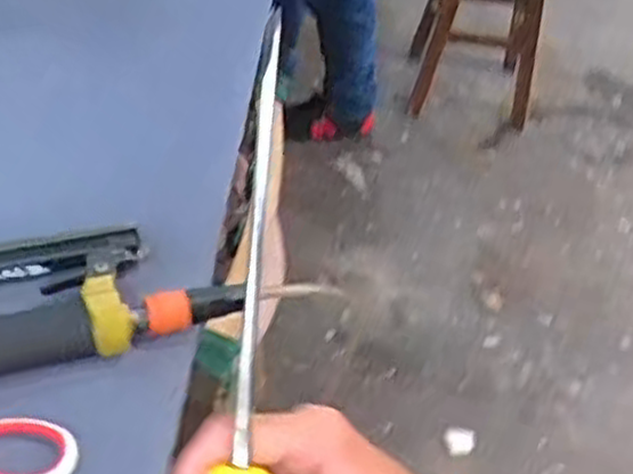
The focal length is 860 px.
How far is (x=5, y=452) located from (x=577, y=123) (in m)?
1.948

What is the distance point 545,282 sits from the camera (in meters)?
1.635

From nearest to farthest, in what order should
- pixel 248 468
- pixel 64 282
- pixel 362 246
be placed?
pixel 248 468, pixel 64 282, pixel 362 246

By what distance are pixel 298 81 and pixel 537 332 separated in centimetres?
83.1

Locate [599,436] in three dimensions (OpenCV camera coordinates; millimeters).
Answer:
(472, 333, 1468)

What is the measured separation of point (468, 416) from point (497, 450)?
0.072m

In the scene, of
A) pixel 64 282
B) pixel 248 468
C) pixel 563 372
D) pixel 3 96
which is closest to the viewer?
pixel 248 468

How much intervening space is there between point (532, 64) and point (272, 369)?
123.4cm

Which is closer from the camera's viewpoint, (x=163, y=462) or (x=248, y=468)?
(x=248, y=468)

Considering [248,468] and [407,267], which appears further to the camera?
[407,267]

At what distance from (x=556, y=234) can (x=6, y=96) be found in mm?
1264

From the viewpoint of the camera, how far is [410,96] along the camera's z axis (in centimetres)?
248.2

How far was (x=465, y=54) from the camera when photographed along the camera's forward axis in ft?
7.256

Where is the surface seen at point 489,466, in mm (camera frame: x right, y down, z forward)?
(284, 376, 1437)

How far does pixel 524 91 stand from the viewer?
2.211m

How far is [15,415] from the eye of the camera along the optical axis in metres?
0.517

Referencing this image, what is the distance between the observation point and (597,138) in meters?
2.097

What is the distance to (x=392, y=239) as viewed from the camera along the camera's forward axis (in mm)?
1731

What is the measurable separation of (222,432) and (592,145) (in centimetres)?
185.6

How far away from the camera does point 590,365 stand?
152.4 centimetres

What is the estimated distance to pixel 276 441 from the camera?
1.160 ft

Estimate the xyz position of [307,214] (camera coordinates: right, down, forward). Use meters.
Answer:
(-0.018, -0.045, 1.710)

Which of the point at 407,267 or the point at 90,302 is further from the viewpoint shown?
the point at 407,267
